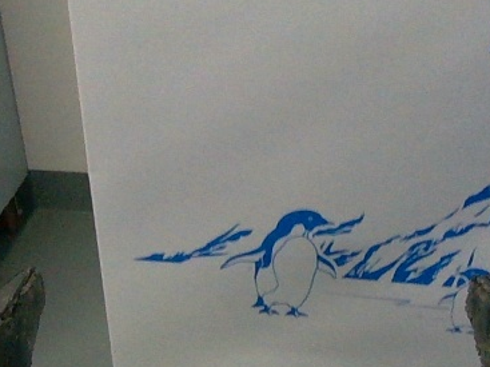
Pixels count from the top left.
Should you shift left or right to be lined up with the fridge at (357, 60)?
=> right
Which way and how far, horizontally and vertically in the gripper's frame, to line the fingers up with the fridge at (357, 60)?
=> right by 0.102 m, down by 0.052 m
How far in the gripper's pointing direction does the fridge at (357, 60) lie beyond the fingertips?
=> 0.305 m
